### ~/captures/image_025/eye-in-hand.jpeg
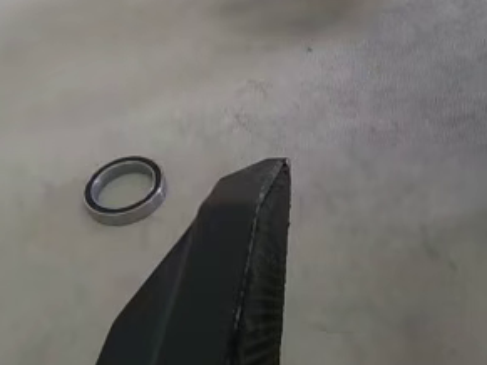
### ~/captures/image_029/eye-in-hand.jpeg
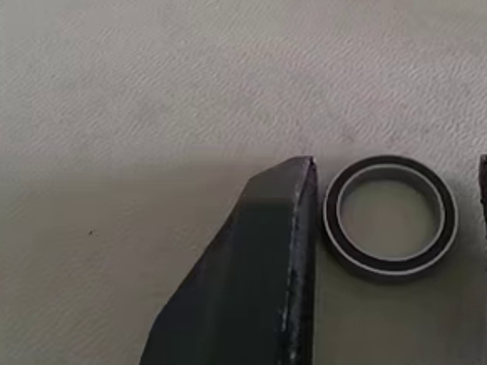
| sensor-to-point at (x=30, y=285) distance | 99mm |
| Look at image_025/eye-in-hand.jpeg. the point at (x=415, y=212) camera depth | 148mm |
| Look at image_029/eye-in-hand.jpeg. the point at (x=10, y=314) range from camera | 97mm |
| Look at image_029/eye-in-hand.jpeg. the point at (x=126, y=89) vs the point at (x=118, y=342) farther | the point at (x=126, y=89) |
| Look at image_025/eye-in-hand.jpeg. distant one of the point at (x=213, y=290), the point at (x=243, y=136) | the point at (x=243, y=136) |
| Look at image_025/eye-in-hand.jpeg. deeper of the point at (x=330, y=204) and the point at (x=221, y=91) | the point at (x=221, y=91) |
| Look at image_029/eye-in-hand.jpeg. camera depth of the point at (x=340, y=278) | 94mm |
